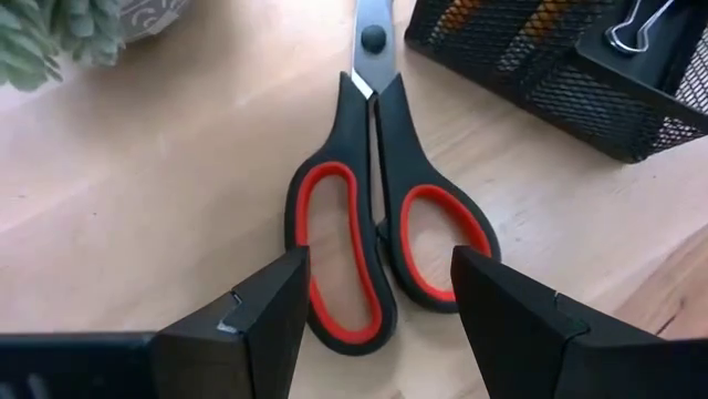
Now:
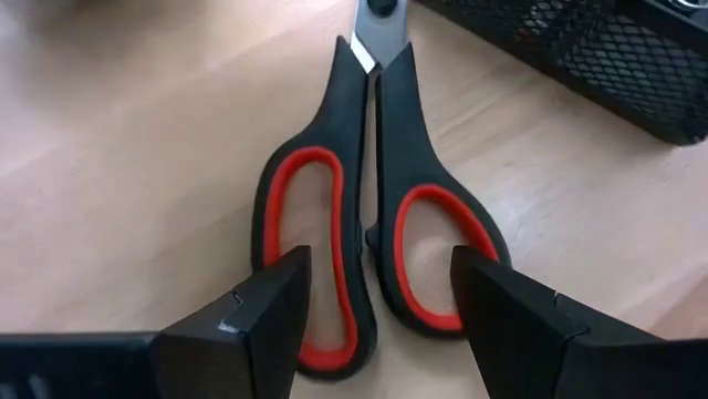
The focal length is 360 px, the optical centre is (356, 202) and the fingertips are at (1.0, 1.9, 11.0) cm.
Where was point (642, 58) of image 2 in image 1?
[589, 96]
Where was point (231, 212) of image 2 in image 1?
[264, 220]
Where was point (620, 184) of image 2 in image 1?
[582, 194]
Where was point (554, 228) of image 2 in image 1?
[531, 233]
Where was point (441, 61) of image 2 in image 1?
[432, 95]
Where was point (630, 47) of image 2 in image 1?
[578, 87]
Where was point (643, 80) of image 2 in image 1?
[592, 112]
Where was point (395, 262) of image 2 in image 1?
[404, 252]
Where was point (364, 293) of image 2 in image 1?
[384, 278]
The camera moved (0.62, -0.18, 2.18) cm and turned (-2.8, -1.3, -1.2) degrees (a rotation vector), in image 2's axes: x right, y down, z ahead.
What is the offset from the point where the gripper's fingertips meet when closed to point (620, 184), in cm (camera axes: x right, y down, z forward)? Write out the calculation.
Match in image 1: (582, 194)
Lens distortion: small
Corrected for the turn = (582, 194) rotated by (2.8, 1.3, 1.2) degrees = (594, 181)
Shift in x = 594 - 620 = -26 px
Pixels from centre = 594 - 356 = 238 px
Depth = (focal length * move right - pixels from centre * move ahead) / shift = (360 * 0.62 - 238 * 2.18) / (-26) = (223.2 - 518.84) / (-26) = -295.64 / (-26) = 11.4 cm
Right of the camera = (x - centre x) * depth / focal length = (620 - 356) * 11.4 / 360 = 8.4 cm
Down from the camera = (y - centre y) * depth / focal length = (184 - 202) * 11.4 / 360 = -0.6 cm
Offset = (right, down, depth) - fingertips = (8.4, -0.6, 11.4) - (1.0, 1.9, 11.0) = (7.4, -2.5, 0.4) cm
Would the fingertips close on that exact spot? no
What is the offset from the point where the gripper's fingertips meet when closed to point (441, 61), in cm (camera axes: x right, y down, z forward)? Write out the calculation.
Match in image 1: (432, 95)
Lens distortion: small
Corrected for the turn = (432, 95) rotated by (2.8, 1.3, 1.2) degrees = (444, 77)
Shift in y = 77 - 61 = 16 px
Pixels from centre = 77 - 202 = -125 px
Depth = (focal length * move down - pixels from centre * move ahead) / shift = (360 * (-0.18) - (-125) * 2.18) / 16 = (-64.8 - (-272.5)) / 16 = 207.7 / 16 = 13.0 cm
Right of the camera = (x - centre x) * depth / focal length = (441 - 356) * 13.0 / 360 = 3.1 cm
Down from the camera = (y - centre y) * depth / focal length = (61 - 202) * 13.0 / 360 = -5.1 cm
Offset = (right, down, depth) - fingertips = (3.1, -5.1, 13.0) - (1.0, 1.9, 11.0) = (2.1, -7.0, 2.0) cm
Would the fingertips close on that exact spot? no
